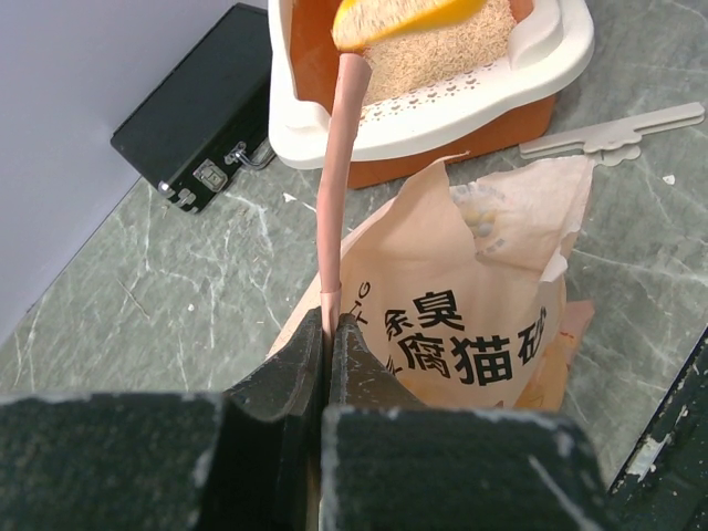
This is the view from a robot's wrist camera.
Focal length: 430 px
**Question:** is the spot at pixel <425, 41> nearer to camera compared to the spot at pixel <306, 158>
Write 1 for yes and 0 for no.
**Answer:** 0

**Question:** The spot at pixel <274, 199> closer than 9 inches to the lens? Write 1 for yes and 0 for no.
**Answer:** 0

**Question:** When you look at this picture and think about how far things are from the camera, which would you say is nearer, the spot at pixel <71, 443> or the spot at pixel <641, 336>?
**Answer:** I'd say the spot at pixel <71, 443>.

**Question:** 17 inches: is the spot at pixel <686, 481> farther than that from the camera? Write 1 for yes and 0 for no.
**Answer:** 0

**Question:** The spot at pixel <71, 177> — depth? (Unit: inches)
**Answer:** About 25.0 inches from the camera.

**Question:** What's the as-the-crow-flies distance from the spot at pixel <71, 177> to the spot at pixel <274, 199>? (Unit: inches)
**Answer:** Estimated: 13.3 inches.

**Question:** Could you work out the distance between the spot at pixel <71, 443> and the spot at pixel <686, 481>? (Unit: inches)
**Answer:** Around 14.3 inches, point to point.

